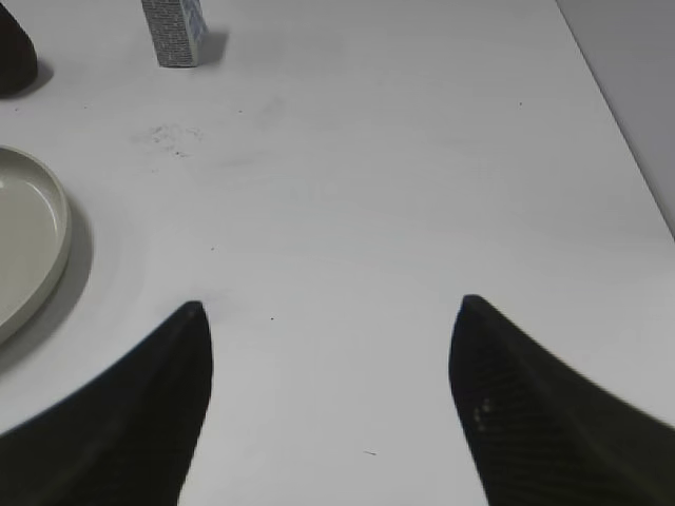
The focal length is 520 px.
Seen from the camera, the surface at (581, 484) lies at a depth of 7.0 centimetres.
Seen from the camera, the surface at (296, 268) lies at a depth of 38.9 centimetres.
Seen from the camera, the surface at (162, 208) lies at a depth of 43.3 centimetres.
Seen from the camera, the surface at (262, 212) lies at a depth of 42.3 centimetres.
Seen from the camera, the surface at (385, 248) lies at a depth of 39.4 centimetres.
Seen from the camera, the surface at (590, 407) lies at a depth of 7.8 centimetres.
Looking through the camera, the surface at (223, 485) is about 30.4 centimetres away.
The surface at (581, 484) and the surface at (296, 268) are 32.5 centimetres apart.
